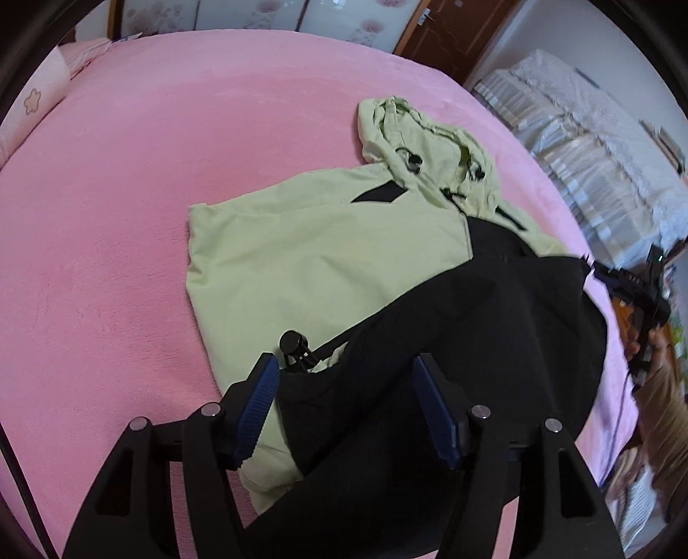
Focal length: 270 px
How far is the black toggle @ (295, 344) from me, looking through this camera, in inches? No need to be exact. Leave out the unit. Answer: 6
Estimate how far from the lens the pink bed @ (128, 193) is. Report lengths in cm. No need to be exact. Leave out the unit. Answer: 19
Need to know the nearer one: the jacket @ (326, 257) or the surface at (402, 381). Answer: surface at (402, 381)
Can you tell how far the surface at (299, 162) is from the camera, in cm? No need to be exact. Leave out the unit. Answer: 28
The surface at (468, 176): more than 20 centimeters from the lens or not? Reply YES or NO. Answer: YES.
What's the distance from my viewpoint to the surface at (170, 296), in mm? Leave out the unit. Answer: 173
